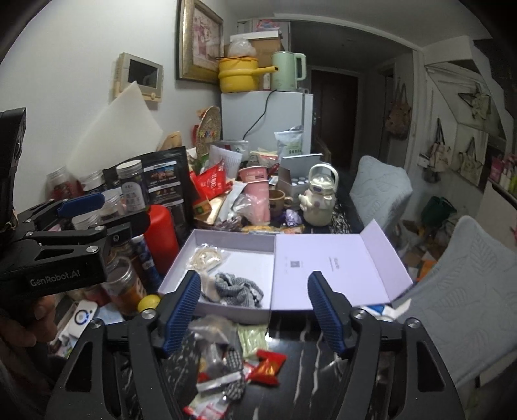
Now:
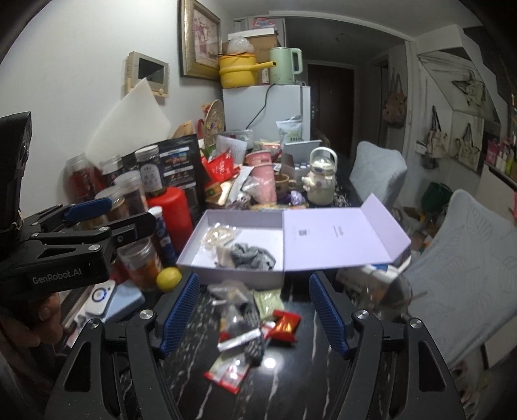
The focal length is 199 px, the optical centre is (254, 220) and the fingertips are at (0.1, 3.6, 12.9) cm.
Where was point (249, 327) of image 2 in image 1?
[230, 368]
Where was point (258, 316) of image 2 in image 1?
[241, 355]
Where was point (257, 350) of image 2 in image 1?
[237, 393]
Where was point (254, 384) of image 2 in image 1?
out of view
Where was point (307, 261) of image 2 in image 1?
[297, 300]
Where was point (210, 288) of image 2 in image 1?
[191, 326]
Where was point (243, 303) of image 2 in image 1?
[224, 343]
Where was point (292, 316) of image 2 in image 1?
[277, 356]
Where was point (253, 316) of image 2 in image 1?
[235, 355]
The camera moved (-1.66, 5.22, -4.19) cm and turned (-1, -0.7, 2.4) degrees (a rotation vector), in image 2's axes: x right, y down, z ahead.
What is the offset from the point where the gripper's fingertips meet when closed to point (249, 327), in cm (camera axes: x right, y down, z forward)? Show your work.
Same point in image 1: (230, 368)
Lens distortion: too large to triangulate
Depth by eye ≈ 27.7 cm
Right of the camera ≈ -0.8 cm
Down from the camera ≈ 16.5 cm
From the fingertips = (right, down, depth) − fingertips = (-0.8, 16.5, 27.7) − (0.1, 3.6, 12.9) = (-0.9, 12.9, 14.8) cm
Would the fingertips close on that exact spot? no
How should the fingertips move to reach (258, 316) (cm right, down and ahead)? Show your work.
Same point in image 1: (241, 355)
Lens distortion: too large to triangulate
Depth by eye ≈ 33.4 cm
Right of the camera ≈ 0.8 cm
Down from the camera ≈ 17.6 cm
From the fingertips = (right, down, depth) − fingertips = (0.8, 17.6, 33.4) − (0.1, 3.6, 12.9) = (0.7, 14.0, 20.5) cm
Would the fingertips close on that exact spot? no
